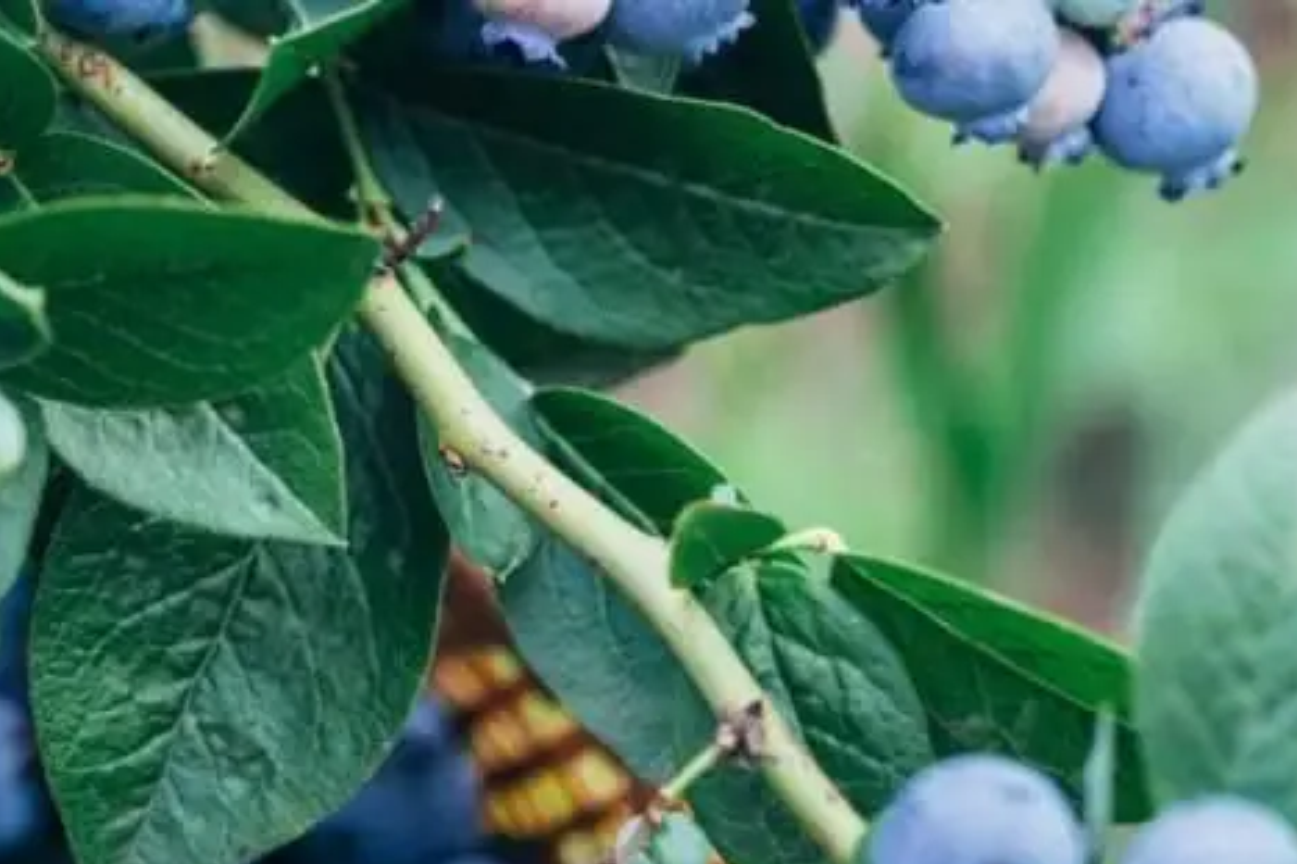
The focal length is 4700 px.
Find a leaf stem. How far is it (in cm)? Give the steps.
Pixel: (490, 445)
Edge pixels: (51, 29), (865, 832)
Apparent span = √((865 - 51)² + (832 - 29)²) = 1143 px
Physical span ≈ 9.1 cm
Depth = focal length · physical span / apparent span = 4700 · 9.1 / 1143 = 37.4 cm
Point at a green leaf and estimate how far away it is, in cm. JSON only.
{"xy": [231, 670], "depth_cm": 39.4}
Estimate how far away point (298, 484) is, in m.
0.366
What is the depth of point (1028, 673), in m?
0.361
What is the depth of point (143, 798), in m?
0.390
